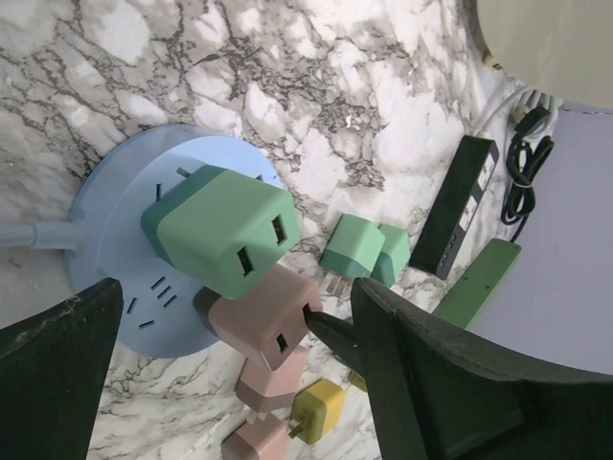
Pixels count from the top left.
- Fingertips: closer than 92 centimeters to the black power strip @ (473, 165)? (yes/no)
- Yes
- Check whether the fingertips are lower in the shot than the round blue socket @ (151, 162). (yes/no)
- Yes
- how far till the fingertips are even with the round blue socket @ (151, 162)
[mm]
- 47 millimeters
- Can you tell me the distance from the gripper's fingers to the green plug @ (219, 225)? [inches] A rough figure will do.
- 1 inch
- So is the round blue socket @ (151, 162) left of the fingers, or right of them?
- Left
